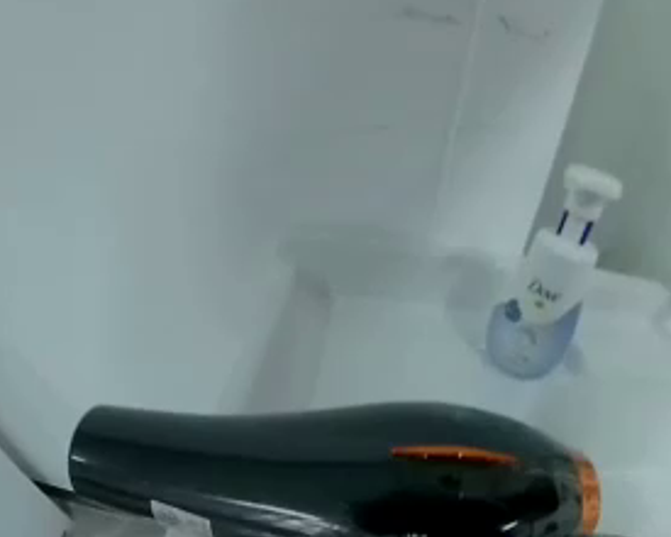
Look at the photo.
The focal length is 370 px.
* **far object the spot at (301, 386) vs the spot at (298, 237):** spot at (298, 237)
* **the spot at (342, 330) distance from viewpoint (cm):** 32
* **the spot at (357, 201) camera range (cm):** 35
